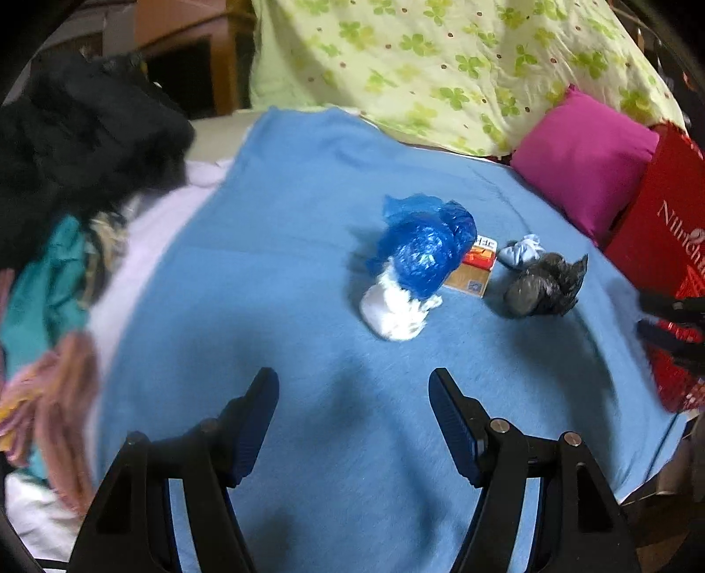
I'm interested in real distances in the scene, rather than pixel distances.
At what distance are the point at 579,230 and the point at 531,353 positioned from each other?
1.332 feet

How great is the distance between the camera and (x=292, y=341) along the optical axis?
0.207m

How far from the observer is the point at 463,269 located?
23.7cm

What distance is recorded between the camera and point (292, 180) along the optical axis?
39.2 centimetres

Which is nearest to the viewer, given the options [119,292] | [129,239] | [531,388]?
[531,388]

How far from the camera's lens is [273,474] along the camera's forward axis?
0.142 meters

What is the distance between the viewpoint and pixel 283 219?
1.039ft

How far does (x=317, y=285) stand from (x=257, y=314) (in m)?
0.062

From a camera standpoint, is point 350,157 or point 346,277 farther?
point 350,157

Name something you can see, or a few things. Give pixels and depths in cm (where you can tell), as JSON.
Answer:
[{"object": "black plastic bag", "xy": [544, 284], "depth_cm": 20.4}, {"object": "red carton", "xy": [657, 212]}, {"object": "small orange-and-red carton", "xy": [474, 271], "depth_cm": 23.3}, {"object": "crumpled blue plastic bag", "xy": [423, 247], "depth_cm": 18.7}, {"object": "green floral quilt", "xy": [441, 66]}, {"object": "pink pillow", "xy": [584, 163]}]

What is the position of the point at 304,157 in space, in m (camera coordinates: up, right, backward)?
(0.266, -0.087, -0.441)

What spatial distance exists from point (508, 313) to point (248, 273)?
0.858 ft

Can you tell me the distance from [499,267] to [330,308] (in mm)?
204

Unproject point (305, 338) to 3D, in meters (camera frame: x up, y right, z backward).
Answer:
(-0.028, -0.037, -0.211)

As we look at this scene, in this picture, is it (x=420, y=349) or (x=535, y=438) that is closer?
(x=535, y=438)

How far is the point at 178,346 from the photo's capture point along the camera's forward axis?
0.191 metres

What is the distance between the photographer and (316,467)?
148 millimetres

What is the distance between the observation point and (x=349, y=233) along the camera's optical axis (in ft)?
1.000
